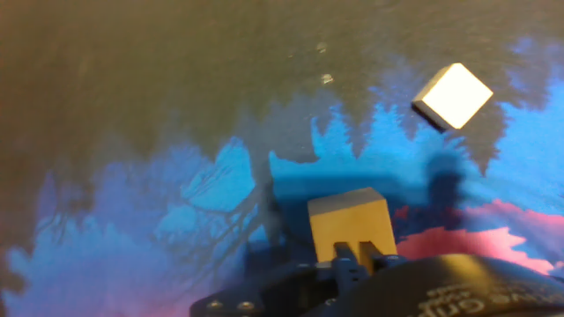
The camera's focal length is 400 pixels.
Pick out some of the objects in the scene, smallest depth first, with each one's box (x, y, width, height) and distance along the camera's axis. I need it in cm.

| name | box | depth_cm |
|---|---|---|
| wooden cube | [308, 188, 89, 74] | 24.2 |
| wooden cube | [412, 63, 81, 66] | 25.2 |

